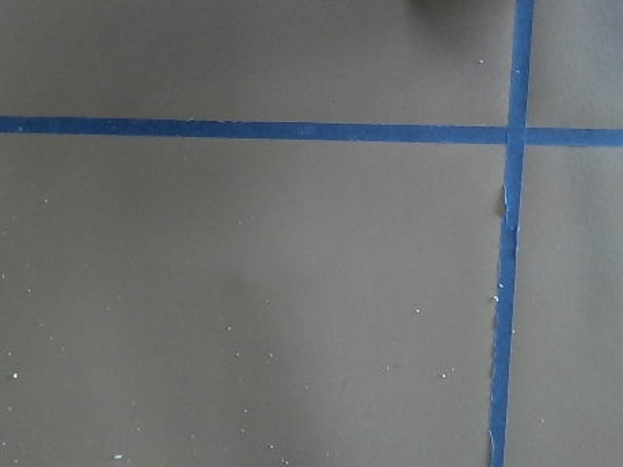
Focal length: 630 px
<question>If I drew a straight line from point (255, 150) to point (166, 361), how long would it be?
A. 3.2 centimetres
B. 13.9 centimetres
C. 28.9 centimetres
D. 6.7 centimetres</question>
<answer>B. 13.9 centimetres</answer>
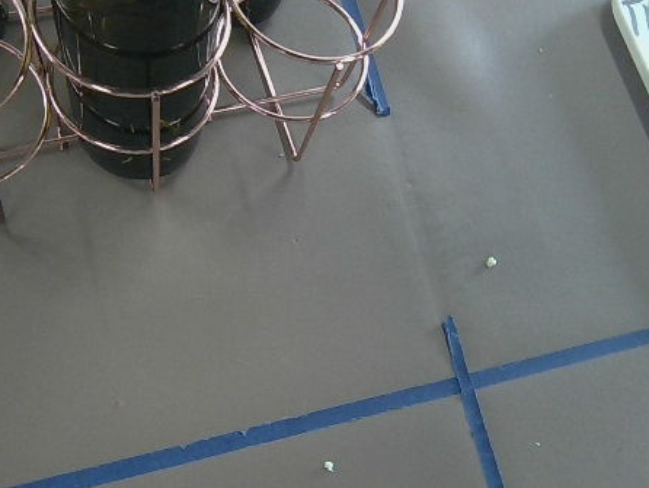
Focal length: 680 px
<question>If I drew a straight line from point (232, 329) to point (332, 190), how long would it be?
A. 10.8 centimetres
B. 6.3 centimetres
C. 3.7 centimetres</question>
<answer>A. 10.8 centimetres</answer>
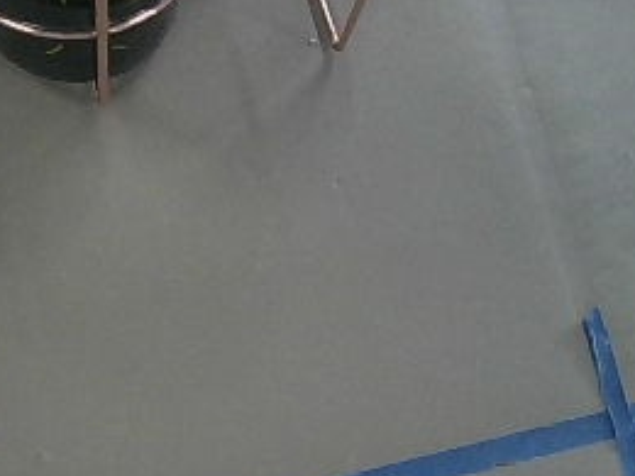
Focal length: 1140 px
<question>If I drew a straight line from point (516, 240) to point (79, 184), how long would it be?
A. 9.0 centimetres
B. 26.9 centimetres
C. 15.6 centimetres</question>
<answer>C. 15.6 centimetres</answer>
